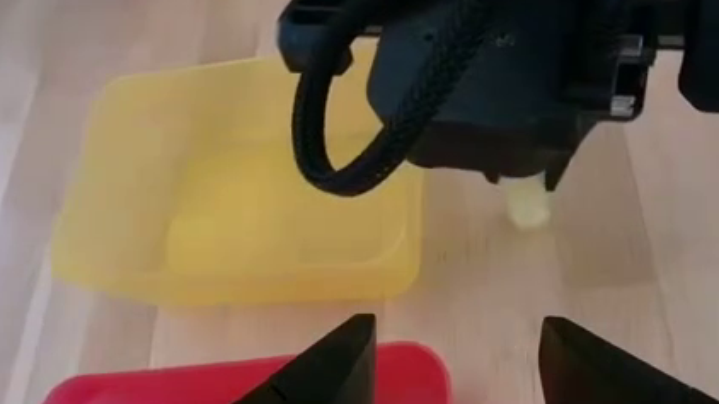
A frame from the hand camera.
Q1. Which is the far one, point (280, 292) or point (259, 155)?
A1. Between point (280, 292) and point (259, 155), the more distant from the lens is point (259, 155).

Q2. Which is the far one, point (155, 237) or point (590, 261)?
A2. Between point (155, 237) and point (590, 261), the more distant from the lens is point (155, 237).

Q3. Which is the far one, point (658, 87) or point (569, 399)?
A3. Between point (658, 87) and point (569, 399), the more distant from the lens is point (658, 87).

